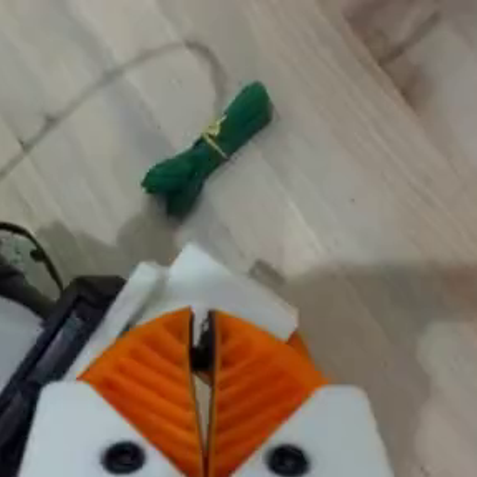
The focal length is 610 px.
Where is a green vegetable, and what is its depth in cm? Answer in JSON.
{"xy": [207, 146], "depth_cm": 38.9}
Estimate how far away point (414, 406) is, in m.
0.384
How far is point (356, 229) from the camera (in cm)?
38.8
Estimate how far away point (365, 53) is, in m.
0.384
